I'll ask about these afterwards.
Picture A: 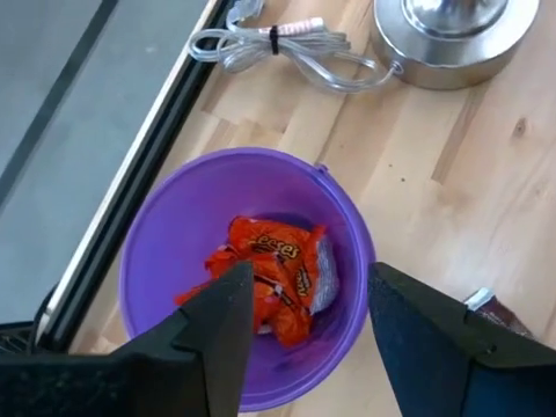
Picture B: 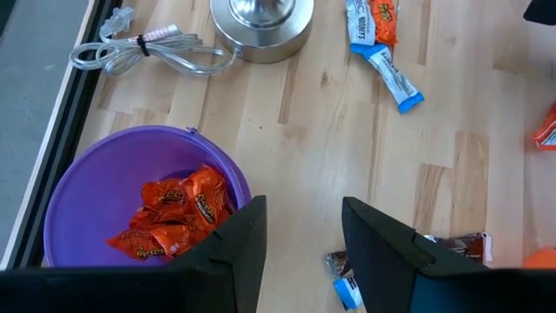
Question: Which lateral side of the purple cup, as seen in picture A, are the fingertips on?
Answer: right

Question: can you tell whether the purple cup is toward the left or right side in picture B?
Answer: left

